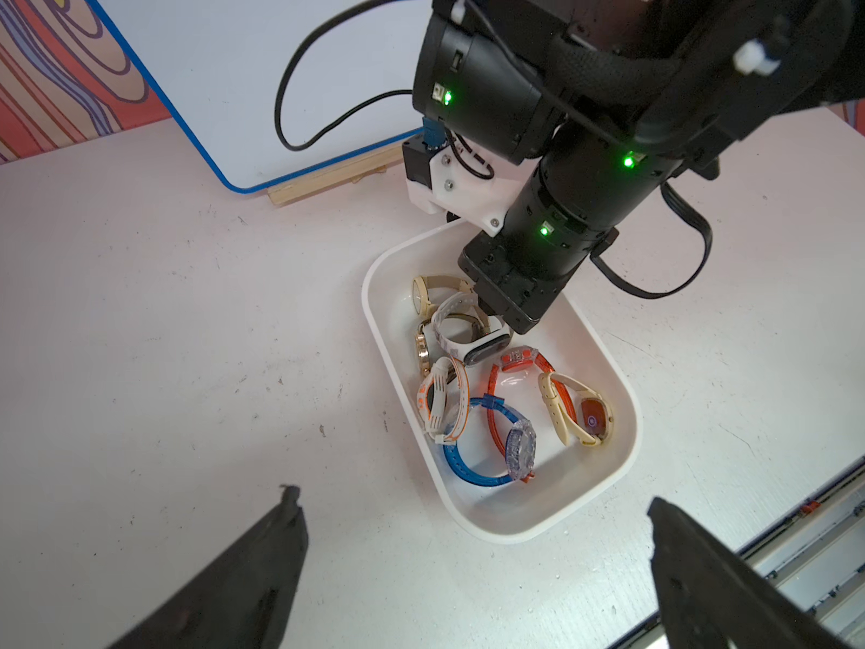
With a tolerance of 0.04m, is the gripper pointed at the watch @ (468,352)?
no
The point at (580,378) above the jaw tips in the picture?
yes
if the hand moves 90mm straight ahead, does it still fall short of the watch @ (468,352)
yes
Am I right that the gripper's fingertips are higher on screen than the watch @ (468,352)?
no
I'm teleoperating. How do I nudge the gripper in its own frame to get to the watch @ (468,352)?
0.003m left, 0.079m down, 0.208m forward
